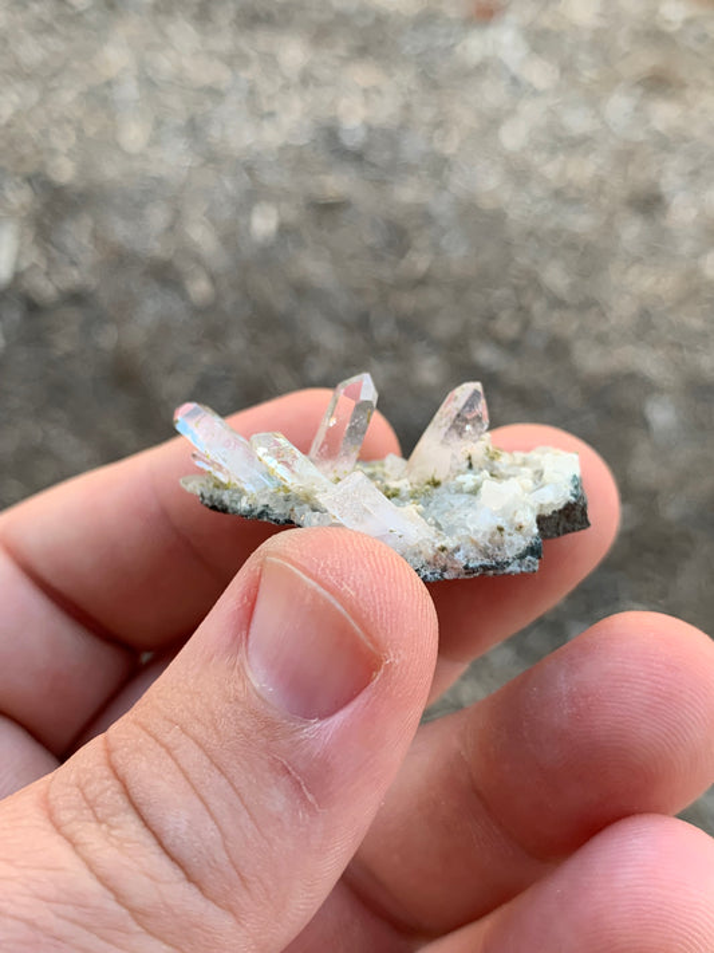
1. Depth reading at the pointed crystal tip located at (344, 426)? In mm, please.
about 139 mm
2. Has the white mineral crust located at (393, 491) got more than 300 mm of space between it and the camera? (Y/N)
N
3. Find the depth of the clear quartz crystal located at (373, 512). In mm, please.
about 125 mm
